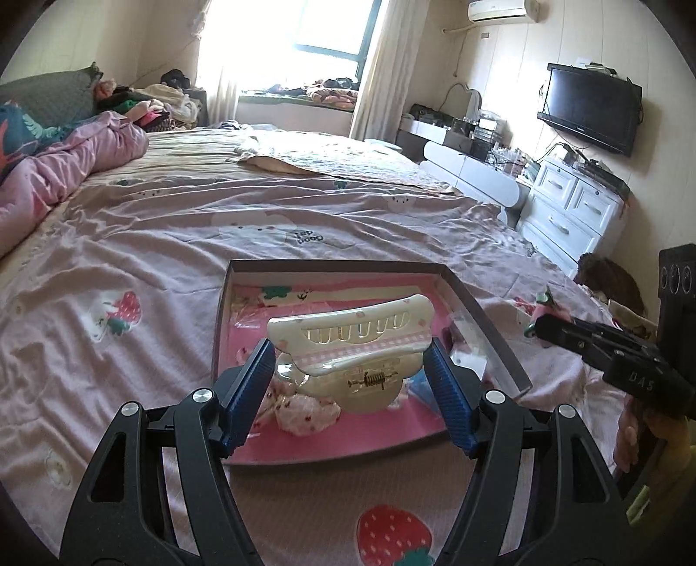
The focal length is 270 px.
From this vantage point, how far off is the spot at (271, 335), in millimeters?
Looks like 101mm.
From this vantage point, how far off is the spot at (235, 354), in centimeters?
Around 23.0cm.
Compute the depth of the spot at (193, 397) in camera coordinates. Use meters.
Somewhere near 0.069m.
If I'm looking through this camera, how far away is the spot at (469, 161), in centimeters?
Looks like 165.7cm.
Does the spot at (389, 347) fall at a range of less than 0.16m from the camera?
Yes.
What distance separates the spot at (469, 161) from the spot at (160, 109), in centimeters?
Close to 228.3cm.
